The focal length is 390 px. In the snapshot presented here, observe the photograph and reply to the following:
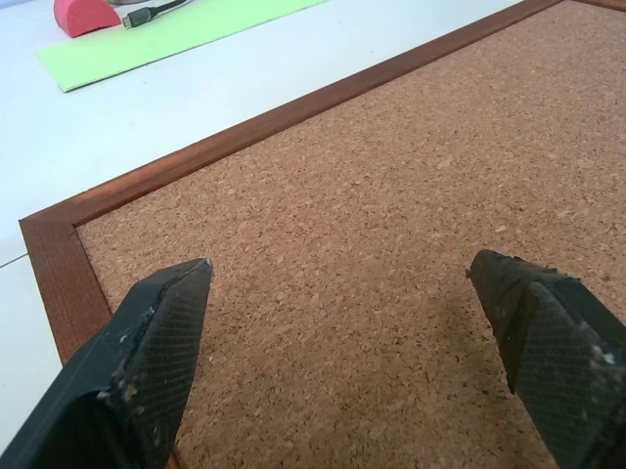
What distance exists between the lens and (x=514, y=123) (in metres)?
0.18

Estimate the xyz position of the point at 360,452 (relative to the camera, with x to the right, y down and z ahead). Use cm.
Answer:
(1.2, 5.4, 9.6)

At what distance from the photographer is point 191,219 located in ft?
0.52

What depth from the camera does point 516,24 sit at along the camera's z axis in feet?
0.85

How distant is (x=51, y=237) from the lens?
153 millimetres

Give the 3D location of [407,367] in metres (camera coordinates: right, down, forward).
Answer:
(0.027, 0.037, 0.109)

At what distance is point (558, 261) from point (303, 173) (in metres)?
0.10

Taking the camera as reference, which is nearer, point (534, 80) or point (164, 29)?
point (534, 80)

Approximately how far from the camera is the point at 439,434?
9.7 cm

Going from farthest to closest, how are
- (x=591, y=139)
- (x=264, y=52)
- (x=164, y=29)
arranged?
1. (x=164, y=29)
2. (x=264, y=52)
3. (x=591, y=139)

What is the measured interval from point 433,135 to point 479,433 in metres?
0.13

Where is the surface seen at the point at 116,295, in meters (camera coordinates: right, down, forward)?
(-0.068, 0.020, 0.134)

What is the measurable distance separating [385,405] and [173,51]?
30.7cm

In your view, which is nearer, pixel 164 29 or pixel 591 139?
pixel 591 139

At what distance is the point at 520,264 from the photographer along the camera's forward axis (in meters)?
0.09

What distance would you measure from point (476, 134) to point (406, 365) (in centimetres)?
11.9

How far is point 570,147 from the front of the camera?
0.17 m

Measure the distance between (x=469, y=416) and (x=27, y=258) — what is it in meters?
0.17

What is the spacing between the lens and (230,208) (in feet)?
0.52

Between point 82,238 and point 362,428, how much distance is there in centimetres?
12.8

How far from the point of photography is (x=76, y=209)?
16.5 cm

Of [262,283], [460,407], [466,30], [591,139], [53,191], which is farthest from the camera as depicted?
[466,30]

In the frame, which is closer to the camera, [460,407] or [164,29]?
[460,407]
